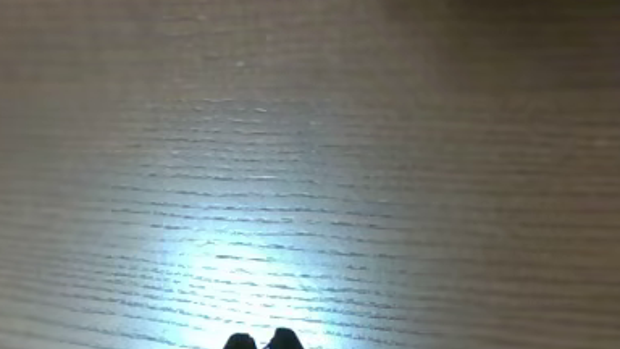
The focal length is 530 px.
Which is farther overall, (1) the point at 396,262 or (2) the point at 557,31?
(1) the point at 396,262

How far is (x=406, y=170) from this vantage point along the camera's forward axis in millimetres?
199

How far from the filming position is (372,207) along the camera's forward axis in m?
0.203

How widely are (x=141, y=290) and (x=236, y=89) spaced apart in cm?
9.7

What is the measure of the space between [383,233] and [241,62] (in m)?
0.085

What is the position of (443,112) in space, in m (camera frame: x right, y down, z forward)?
(0.047, -0.022, 0.193)

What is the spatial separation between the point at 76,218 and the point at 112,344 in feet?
0.197

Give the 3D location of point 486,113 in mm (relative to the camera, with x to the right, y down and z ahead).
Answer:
(62, -21, 192)

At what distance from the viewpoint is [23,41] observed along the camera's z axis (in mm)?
205

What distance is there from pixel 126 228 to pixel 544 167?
164mm

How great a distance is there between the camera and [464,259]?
20.3 cm

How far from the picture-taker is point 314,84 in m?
0.196

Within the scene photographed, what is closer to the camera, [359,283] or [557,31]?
[557,31]

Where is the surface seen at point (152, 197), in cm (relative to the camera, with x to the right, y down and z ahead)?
(-6.5, 1.0, 21.2)

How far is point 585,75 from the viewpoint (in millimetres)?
186

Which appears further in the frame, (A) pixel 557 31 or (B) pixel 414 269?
(B) pixel 414 269

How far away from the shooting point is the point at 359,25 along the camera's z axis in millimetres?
190

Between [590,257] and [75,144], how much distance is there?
20.4 cm

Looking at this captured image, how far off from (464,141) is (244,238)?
0.092 meters

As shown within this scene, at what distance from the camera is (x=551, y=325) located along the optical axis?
0.670ft

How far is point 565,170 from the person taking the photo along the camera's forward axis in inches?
7.58
